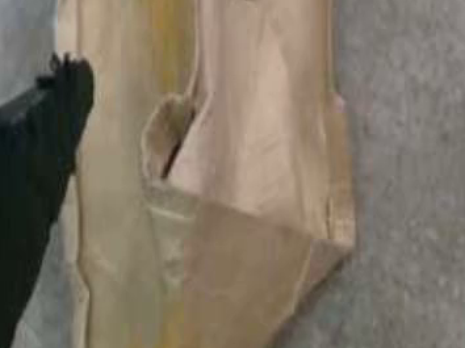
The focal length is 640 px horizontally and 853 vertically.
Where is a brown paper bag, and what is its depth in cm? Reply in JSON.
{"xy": [206, 214], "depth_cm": 15.8}
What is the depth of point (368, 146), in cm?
21.9
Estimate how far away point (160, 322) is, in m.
0.17
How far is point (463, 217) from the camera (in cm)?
21.2
